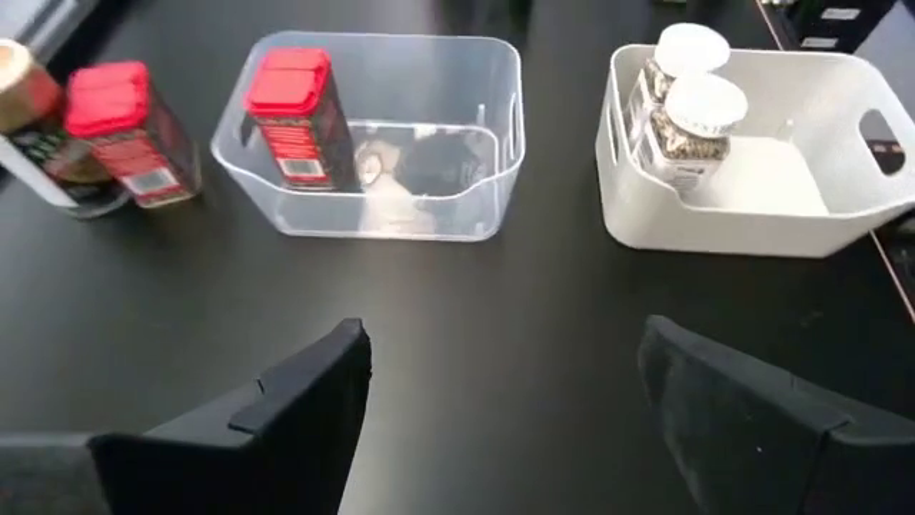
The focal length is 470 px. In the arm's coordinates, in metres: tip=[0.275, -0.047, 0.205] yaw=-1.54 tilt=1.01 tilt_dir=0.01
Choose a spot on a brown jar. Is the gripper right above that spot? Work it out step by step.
Brown jar: pixel (33, 122)
Spot straight below the gripper: (469, 507)
Gap right in the picture ≈ -0.295 m
Gap up in the picture ≈ 0.209 m
Picture right, in the arm's axes = (cos(yaw), sin(yaw)) = (cos(-1.54), sin(-1.54)) = (0.031, -1.000)
Picture up, in the arm's axes = (-sin(yaw), cos(yaw)) = (1.000, 0.031)
Move = gap right × picture right + gap up × picture up = -0.295 × (0.031, -1.000) + 0.209 × (1.000, 0.031) = (0.200, 0.301) m
New position = tip + move = (0.275, -0.047) + (0.200, 0.301) = (0.475, 0.254) m
Distance to move = √(0.200² + 0.301²) = 0.361 m
Lined up (within 0.02 m)? 0.361 ≥ 0.02, so no
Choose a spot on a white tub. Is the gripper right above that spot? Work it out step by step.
White tub: pixel (744, 216)
Spot straight below the gripper: (469, 507)
Gap right in the picture ≈ 0.177 m
Gap up in the picture ≈ 0.158 m
Picture right, in the arm's axes = (cos(yaw), sin(yaw)) = (cos(-1.54), sin(-1.54)) = (0.031, -1.000)
Picture up, in the arm's axes = (-sin(yaw), cos(yaw)) = (1.000, 0.031)
Move = gap right × picture right + gap up × picture up = 0.177 × (0.031, -1.000) + 0.158 × (1.000, 0.031) = (0.163, -0.172) m
New position = tip + move = (0.275, -0.047) + (0.163, -0.172) = (0.438, -0.219) m
Distance to move = √(0.163² + (-0.172)²) = 0.237 m
Lined up (within 0.02 m)? 0.237 ≥ 0.02, so no
